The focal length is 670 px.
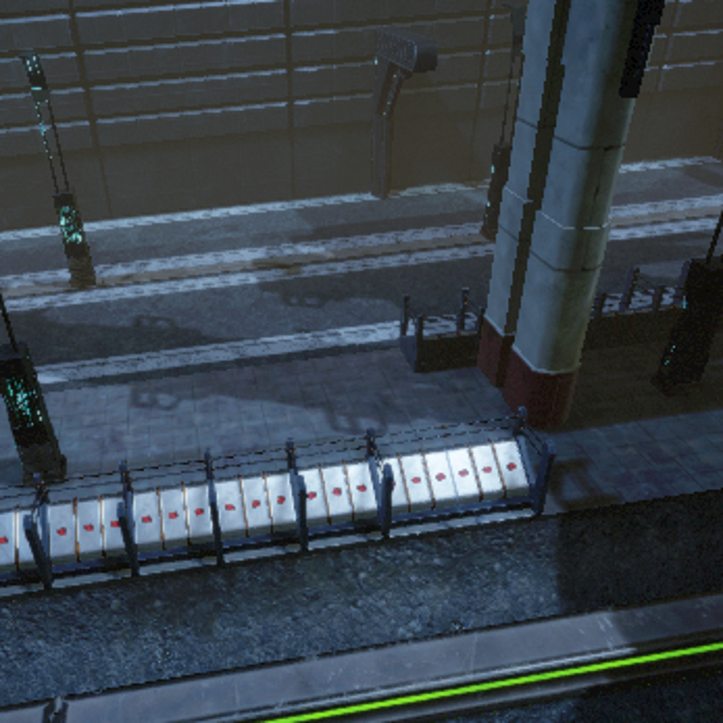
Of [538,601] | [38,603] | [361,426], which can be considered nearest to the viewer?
[38,603]

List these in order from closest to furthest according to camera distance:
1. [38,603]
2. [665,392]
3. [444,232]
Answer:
[38,603], [665,392], [444,232]

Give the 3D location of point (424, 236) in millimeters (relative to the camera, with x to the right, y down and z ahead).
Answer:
(1613, -3529, 19350)

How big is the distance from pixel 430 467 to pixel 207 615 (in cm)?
389

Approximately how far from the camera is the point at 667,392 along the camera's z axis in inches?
507

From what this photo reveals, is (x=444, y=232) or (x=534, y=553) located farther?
(x=444, y=232)

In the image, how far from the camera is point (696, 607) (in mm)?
9584

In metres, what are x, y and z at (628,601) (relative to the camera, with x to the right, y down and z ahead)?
(3.73, 3.45, 10.32)

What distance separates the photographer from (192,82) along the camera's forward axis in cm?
1907

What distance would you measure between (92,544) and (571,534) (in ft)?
23.0

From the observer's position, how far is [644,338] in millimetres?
14510

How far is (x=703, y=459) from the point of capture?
11.6 metres

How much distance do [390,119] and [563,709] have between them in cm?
1666

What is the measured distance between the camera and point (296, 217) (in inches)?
812

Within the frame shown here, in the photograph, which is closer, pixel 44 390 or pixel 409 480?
pixel 409 480

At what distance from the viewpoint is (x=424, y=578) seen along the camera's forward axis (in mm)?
9941

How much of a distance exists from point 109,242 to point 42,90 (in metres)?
5.61

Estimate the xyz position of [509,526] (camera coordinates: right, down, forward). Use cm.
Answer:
(209, 243, 1029)

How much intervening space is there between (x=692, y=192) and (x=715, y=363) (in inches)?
402

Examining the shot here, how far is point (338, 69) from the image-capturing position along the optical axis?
20.1 meters

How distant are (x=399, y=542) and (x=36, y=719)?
5.29 meters

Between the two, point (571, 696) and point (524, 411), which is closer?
point (571, 696)

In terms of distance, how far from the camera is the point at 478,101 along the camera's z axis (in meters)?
22.2
